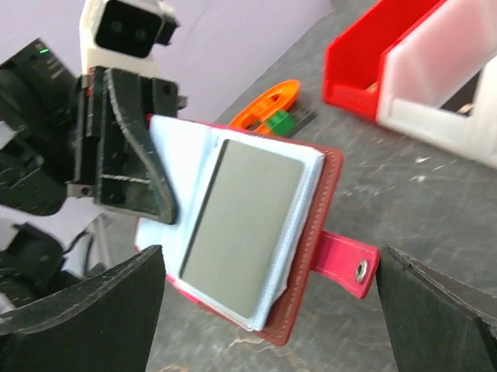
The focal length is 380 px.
Ignoring left-right and up-down, how far ahead of the fingers along the approach axis is the pale grey credit card at pixel (256,178)? 0.056 meters
Which side of the fingers is the pale grey credit card at pixel (256,178) on, and how far over? 0.008 meters to the left
